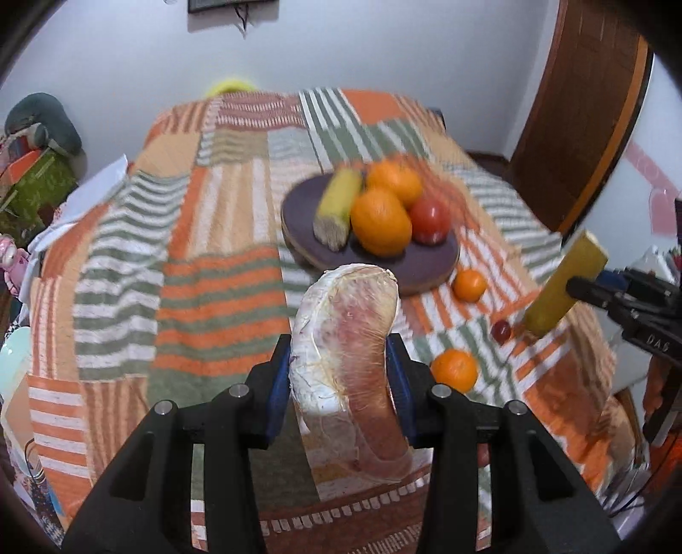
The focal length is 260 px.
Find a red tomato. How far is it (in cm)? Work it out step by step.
Pixel: (431, 215)
Endpoints: (427, 196), (434, 245)
Size in the image = √((434 - 427)² + (245 - 196)²) = 49 px
Actual size ≈ 5.2 cm
Depth = focal length · actual size / size in the image = 260 · 5.2 / 49 = 27.6 cm
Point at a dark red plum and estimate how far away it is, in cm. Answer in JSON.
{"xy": [501, 331], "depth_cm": 21.0}
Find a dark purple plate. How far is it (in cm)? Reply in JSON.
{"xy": [426, 264], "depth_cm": 25.0}
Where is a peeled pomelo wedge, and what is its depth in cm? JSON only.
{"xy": [348, 341], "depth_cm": 10.6}
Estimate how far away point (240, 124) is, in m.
0.396
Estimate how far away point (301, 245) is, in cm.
22.2
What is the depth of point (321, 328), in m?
0.105
